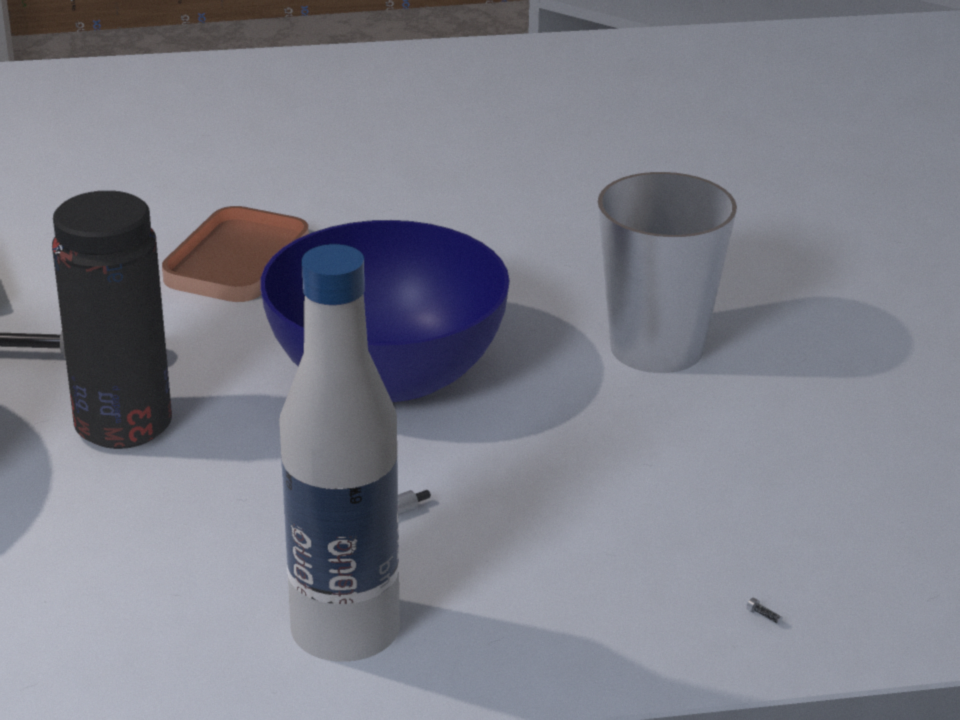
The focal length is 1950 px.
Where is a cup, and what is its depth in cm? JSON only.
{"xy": [662, 268], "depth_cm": 123.6}
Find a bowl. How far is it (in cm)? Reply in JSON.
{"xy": [402, 299], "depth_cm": 132.5}
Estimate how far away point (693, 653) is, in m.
1.055
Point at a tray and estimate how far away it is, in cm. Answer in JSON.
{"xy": [230, 253], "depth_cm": 141.3}
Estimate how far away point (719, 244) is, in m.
1.240
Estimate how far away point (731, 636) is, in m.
1.068
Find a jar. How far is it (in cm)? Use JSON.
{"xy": [112, 318], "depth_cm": 115.3}
